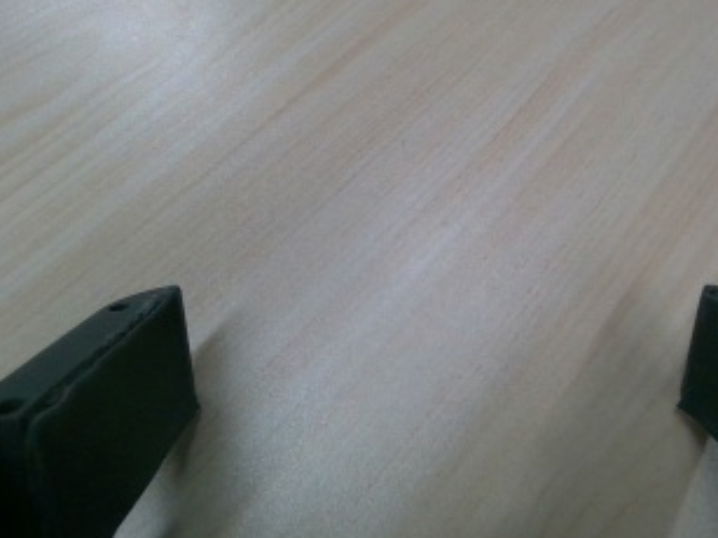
The distance from the camera to the point at (693,497) is eighty-seven millimetres.
Between the point at (54,120) and the point at (295,485), the one lying at greater depth is the point at (54,120).
Between the point at (709,335) and the point at (258,101), the one that comes first in depth is the point at (709,335).
The distance between the lens and the point at (356,188) is one hundred twenty millimetres.
The point at (5,136) sits one hundred thirty-two millimetres from the camera.
